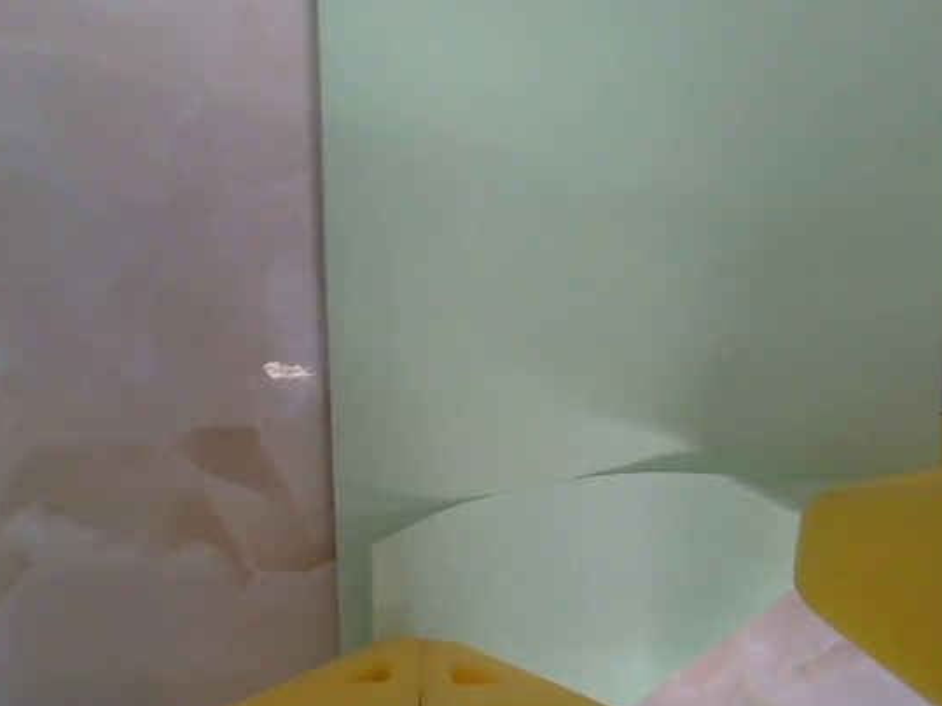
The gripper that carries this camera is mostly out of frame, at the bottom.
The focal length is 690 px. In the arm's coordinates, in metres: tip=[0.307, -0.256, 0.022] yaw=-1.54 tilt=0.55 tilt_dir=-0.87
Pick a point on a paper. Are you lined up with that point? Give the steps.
Paper: at (623, 261)
Spot straight below the gripper: (397, 648)
Error right in the picture ≈ 0.039 m
Error up in the picture ≈ 0.058 m
Picture right, in the arm's axes = (cos(yaw), sin(yaw)) = (cos(-1.54), sin(-1.54)) = (0.031, -1.000)
Picture up, in the arm's axes = (-sin(yaw), cos(yaw)) = (1.000, 0.031)
Move = error right × picture right + error up × picture up = 0.039 × (0.031, -1.000) + 0.058 × (1.000, 0.031) = (0.059, -0.037) m
Target = tip + move = (0.307, -0.256) + (0.059, -0.037) = (0.366, -0.293) m
Length of the move = √(0.059² + (-0.037)²) = 0.070 m
Lined up (within 0.02 m)? 0.070 ≥ 0.02, so no
